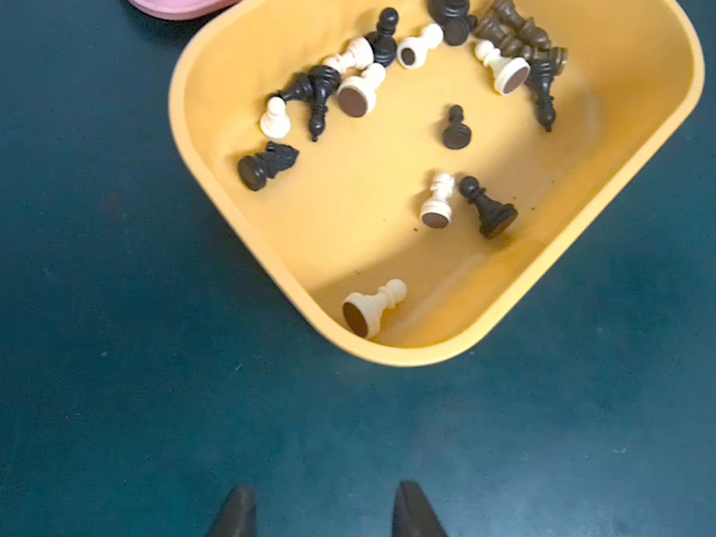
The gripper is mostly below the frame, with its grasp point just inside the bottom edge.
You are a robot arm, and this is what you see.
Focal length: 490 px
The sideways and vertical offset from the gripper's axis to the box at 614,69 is 165 mm to the right and 46 mm up.
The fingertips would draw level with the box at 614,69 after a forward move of 227 mm.
